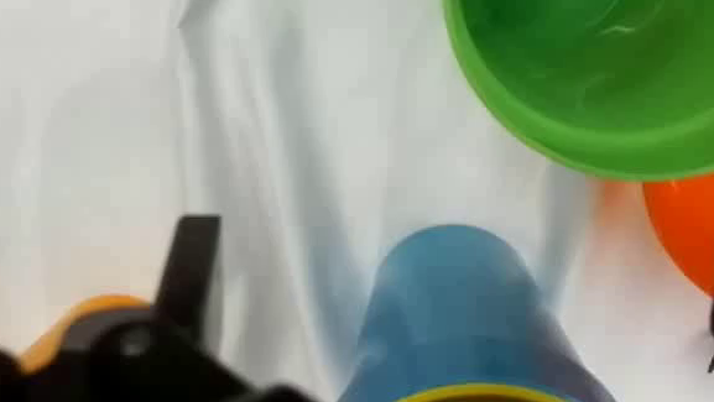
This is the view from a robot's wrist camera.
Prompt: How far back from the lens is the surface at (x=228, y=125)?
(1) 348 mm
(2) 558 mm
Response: (1)

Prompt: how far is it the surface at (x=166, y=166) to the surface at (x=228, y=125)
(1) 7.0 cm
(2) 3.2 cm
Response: (2)

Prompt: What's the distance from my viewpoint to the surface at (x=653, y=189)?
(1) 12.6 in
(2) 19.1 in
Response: (1)

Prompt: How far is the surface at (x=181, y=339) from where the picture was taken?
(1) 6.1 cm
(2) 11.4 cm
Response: (2)

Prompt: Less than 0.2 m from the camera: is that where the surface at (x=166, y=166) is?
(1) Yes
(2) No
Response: (2)

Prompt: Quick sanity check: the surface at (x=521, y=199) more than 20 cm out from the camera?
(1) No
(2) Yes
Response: (2)

